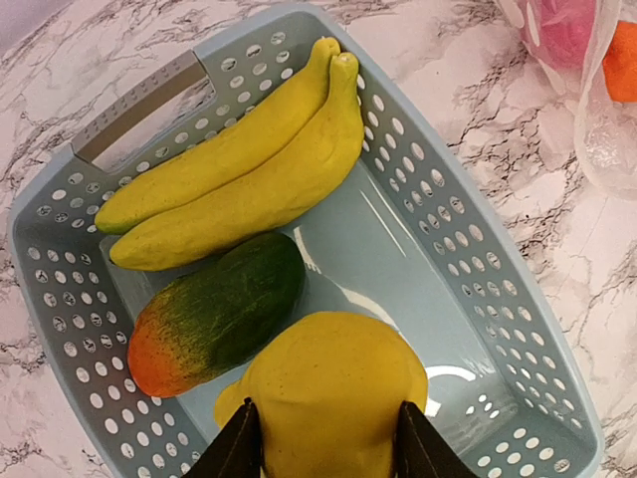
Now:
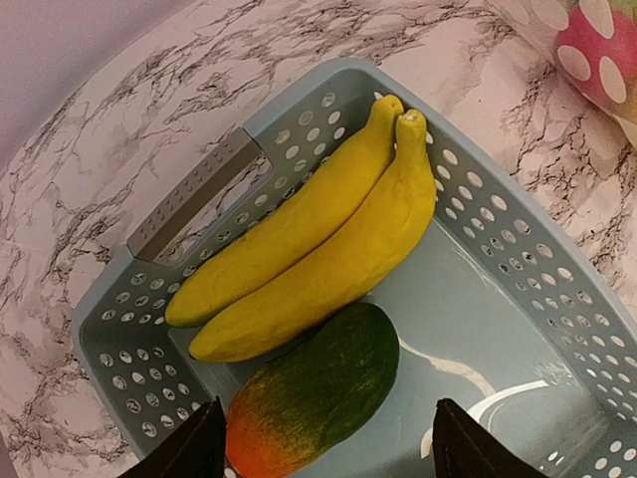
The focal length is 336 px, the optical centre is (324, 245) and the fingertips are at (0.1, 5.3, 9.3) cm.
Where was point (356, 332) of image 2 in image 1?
[261, 254]
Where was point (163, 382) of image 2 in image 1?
[84, 286]
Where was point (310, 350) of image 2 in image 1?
[217, 266]
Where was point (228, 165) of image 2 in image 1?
[172, 81]
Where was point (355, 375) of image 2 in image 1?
[253, 296]
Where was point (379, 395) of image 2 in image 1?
[274, 322]
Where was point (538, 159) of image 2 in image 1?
[484, 137]
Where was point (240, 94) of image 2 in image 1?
[211, 31]
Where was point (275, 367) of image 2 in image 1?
[183, 280]
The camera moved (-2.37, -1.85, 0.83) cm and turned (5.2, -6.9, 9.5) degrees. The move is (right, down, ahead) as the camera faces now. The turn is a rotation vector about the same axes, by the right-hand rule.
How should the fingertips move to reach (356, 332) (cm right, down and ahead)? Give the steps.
Same point in image 1: (261, 254)
Lens distortion: small
Without the rotation = (261, 254) rotated by (-5.2, 6.9, -9.5) degrees = (307, 291)
Disparity in x = 307 − 356 = -49 px
Pixels from centre = 307 − 324 = -17 px
Depth = (focal length × move right − pixels from centre × move ahead) ÷ disparity = (336 × (-2.37) − (-17) × 0.83) ÷ (-49) = (-796.32 − (-14.11)) ÷ (-49) = -782.21 ÷ (-49) = 16.0 cm
Right of the camera = (x − centre x) × depth ÷ focal length = (356 − 324) × 16.0 ÷ 336 = 1.5 cm
Down from the camera = (y − centre y) × depth ÷ focal length = (332 − 245) × 16.0 ÷ 336 = 4.1 cm
From the fingertips = (right, down, depth) − fingertips = (1.5, 4.1, 16.0) − (0.1, 5.3, 9.3) = (1.4, -1.2, 6.7) cm
Would the fingertips close on that exact spot? no
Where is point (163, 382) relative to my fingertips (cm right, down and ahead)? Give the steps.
Same point in image 1: (84, 286)
Lens distortion: too large to triangulate
Depth by eye ≈ 17.6 cm
Right of the camera ≈ -9.7 cm
Down from the camera ≈ 8.3 cm
From the fingertips = (right, down, depth) − fingertips = (-9.7, 8.3, 17.6) − (0.1, 5.3, 9.3) = (-9.8, 3.0, 8.3) cm
Would the fingertips close on that exact spot? no
